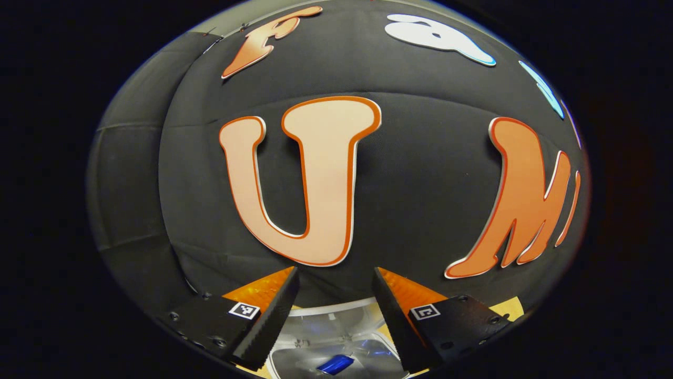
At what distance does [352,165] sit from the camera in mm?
223

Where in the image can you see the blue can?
(336, 364)

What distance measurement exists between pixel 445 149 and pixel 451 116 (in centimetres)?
6.1

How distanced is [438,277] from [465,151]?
0.27 m

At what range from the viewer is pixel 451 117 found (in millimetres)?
177

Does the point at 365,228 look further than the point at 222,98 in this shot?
No

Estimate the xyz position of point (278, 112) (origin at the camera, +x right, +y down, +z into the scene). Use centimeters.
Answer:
(-10.2, -16.1, 25.5)

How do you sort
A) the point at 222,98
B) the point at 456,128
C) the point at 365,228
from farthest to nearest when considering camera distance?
the point at 222,98
the point at 365,228
the point at 456,128

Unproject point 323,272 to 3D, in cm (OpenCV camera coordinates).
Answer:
(-2.8, 19.9, 33.3)

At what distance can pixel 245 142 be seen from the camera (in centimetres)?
29.1

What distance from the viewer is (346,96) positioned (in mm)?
189

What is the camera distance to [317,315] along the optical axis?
114 mm

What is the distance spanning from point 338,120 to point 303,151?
7.3cm

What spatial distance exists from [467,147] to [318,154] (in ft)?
0.73

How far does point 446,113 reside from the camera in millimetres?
178

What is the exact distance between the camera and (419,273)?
262mm

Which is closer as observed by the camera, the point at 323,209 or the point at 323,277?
the point at 323,209

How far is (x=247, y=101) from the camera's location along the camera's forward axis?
0.27 meters
